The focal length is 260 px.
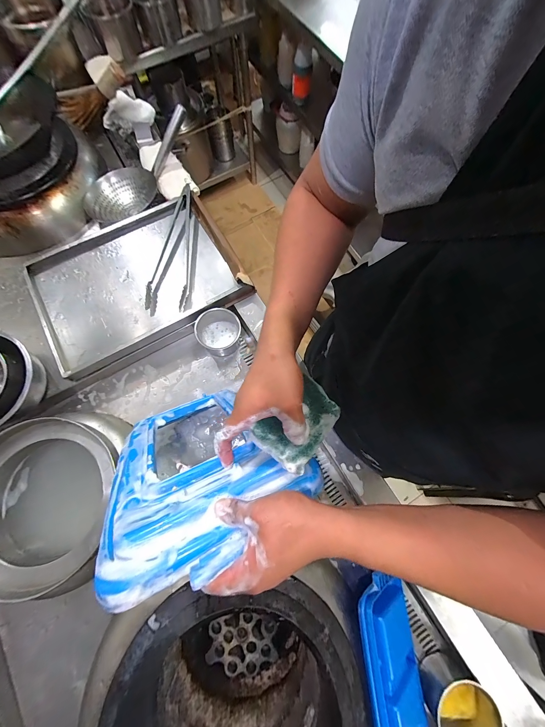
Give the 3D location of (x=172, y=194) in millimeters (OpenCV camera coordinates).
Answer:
(-332, -561, 869)

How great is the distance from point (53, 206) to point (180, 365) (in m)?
0.645

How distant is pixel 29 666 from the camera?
56.1 centimetres

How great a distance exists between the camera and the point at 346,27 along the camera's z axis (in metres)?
1.161

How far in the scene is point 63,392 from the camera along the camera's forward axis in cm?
69.6

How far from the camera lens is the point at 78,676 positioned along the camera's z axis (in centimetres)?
56.6

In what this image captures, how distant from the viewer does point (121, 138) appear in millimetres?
992

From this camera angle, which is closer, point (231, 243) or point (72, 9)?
point (72, 9)

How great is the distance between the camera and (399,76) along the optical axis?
0.167 meters

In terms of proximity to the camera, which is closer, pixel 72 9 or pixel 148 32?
pixel 72 9

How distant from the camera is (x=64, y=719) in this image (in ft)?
1.768

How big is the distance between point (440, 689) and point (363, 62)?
97.3 centimetres

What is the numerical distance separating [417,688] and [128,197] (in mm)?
1489

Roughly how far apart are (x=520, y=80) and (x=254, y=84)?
239.7 cm

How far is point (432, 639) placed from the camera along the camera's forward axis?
1.966 ft

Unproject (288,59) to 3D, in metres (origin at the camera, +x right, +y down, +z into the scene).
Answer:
(0.069, -1.335, 1.149)

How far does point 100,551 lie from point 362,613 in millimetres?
511

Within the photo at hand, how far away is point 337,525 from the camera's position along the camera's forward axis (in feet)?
0.854

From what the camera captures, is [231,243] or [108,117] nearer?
[108,117]

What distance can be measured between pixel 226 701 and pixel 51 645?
43.9 cm

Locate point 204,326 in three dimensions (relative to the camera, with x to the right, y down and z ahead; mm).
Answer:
(-195, -108, 755)

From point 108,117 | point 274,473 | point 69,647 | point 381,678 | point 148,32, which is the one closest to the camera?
point 274,473

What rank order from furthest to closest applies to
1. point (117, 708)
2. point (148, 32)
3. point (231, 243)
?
point (231, 243), point (148, 32), point (117, 708)
